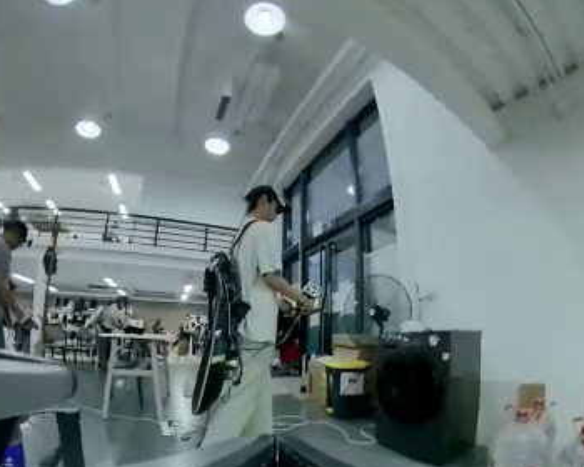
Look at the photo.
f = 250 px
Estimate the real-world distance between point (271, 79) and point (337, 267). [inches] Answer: My estimate is 140.8 in.
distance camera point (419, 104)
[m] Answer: The depth is 2.859 m.
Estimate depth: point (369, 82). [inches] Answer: Somewhere near 153.4 in.
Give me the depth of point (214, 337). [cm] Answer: Around 104.0 cm.
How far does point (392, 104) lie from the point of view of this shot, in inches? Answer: Looks like 129.3 in.
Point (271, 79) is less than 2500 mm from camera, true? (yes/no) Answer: No
